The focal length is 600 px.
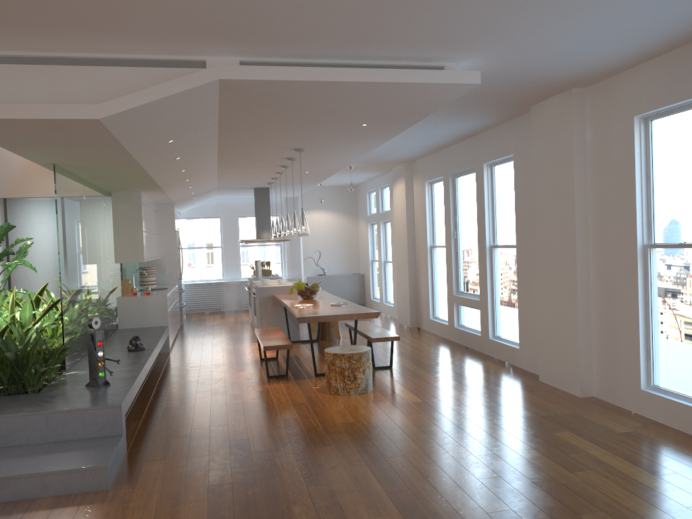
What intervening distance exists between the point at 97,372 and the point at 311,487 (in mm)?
2202

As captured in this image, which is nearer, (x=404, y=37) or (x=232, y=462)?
(x=404, y=37)

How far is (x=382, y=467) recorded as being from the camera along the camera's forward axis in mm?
3839

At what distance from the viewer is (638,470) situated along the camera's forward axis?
3.63 metres

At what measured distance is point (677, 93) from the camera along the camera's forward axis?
165 inches

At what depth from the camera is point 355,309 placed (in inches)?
262

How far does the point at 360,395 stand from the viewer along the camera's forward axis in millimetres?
5647

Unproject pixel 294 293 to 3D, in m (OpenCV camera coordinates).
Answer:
(-0.78, 0.52, 9.05)

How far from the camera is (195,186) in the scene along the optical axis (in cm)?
927

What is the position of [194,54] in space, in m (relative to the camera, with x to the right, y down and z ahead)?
(-0.98, -1.33, 3.89)

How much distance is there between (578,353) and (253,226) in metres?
9.68

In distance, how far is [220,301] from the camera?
13496mm

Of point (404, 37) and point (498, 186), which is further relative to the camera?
point (498, 186)

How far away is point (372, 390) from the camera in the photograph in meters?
5.83

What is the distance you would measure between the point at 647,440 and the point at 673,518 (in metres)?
1.22

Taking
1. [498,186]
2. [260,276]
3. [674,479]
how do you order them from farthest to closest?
1. [260,276]
2. [498,186]
3. [674,479]

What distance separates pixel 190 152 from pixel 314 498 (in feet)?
12.8

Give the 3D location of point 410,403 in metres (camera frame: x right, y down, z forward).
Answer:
(0.57, 1.28, 5.30)

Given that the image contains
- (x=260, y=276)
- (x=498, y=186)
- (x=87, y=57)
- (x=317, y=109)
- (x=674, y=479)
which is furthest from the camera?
(x=260, y=276)

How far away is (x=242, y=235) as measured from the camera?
13.8 meters

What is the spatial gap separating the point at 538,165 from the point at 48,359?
480 cm

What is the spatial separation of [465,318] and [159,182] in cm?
438

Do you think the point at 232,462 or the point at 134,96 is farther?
the point at 232,462
